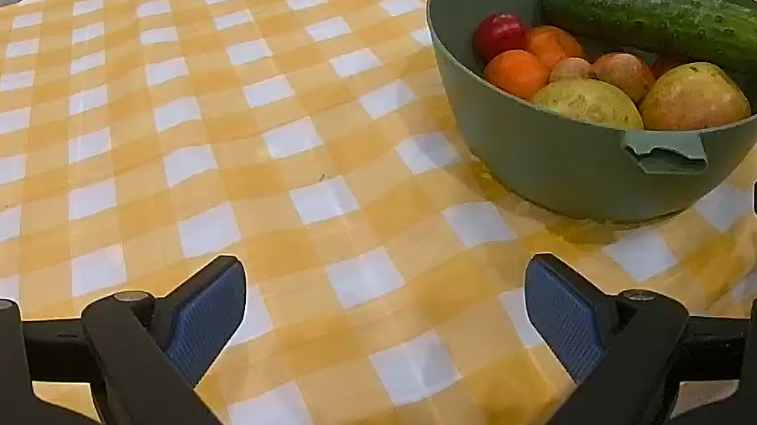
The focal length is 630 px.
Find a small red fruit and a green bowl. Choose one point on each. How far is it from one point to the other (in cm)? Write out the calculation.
Small red fruit: pixel (500, 33), depth ≈ 36.5 cm
Green bowl: pixel (580, 168), depth ≈ 25.6 cm
Gap across the image ≈ 7.4 cm
Depth gap = 36.5 - 25.6 = 10.9 cm
Distance = √(gap across the image² + depth gap²) = √(7.4² + 10.9²) = 13.2 cm
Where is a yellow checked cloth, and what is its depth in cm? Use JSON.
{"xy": [244, 93], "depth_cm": 41.3}
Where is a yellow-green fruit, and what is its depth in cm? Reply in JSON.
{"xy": [593, 101], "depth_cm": 28.1}
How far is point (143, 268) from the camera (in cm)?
29.5
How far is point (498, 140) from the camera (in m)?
0.281
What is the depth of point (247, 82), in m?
0.424
